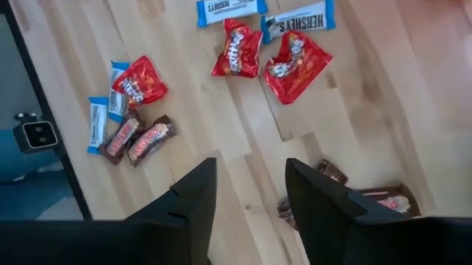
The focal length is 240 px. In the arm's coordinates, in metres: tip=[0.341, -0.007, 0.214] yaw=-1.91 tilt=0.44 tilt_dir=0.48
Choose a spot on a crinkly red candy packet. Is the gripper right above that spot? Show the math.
Crinkly red candy packet: at (138, 83)
Where the gripper would land: (297, 135)
Offset right in the image ≈ -0.222 m
Offset up in the image ≈ 0.071 m
Image right, in the arm's axes = (cos(yaw), sin(yaw)) = (cos(-1.91), sin(-1.91)) = (-0.333, -0.943)
Image up, in the arm's axes = (-sin(yaw), cos(yaw)) = (0.943, -0.333)
Move = offset right × image right + offset up × image up = -0.222 × (-0.333, -0.943) + 0.071 × (0.943, -0.333) = (0.141, 0.186) m
New position = tip + move = (0.341, -0.007) + (0.141, 0.186) = (0.482, 0.179) m
Distance to move = √(0.141² + 0.186²) = 0.233 m
Lined up (within 0.02 m)? 0.233 ≥ 0.02, so no
